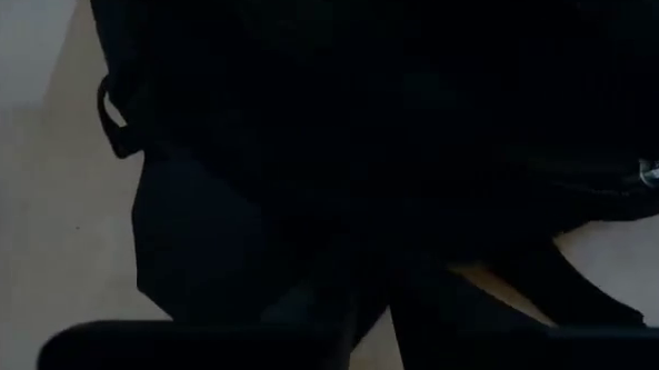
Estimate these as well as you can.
Can you see whether the surface at (189, 206) or the surface at (586, 173) is farther from the camera? Reply in plain English. As for the surface at (189, 206) and the surface at (586, 173), the farther away is the surface at (189, 206).
For the surface at (251, 231) and the surface at (59, 80), whose distance to the camera is larger? Reply in plain English. As for the surface at (251, 231) and the surface at (59, 80), the farther away is the surface at (59, 80).
Distance between the surface at (189, 206) and the surface at (48, 88) please
Answer in centimetres. Reply in plain English. Straight-line distance, the surface at (189, 206) to the surface at (48, 88): 13.5 centimetres.
Compute the depth of the surface at (48, 88) in camera coordinates. Answer in centimetres. Reply in plain English. The distance between the lens and the surface at (48, 88) is 22.8 centimetres.
Along the viewing direction, how far away is the surface at (40, 271) in centimetres? Reply in plain English. Looking through the camera, the surface at (40, 271) is about 17.1 centimetres away.
Find the real distance, not the image one, between the surface at (59, 80) and the surface at (586, 173). Answer in centimetres. Reply in plain English. The vector from the surface at (59, 80) to the surface at (586, 173) has a length of 30.2 centimetres.
So how far away from us is the surface at (29, 347) in this picture in centimetres? Reply in plain English. The surface at (29, 347) is at a depth of 15.4 centimetres.
Between the surface at (251, 231) and the surface at (29, 347), how far is it in centimetres? Reply in plain English. As the crow flies, the surface at (29, 347) to the surface at (251, 231) is 10.4 centimetres.
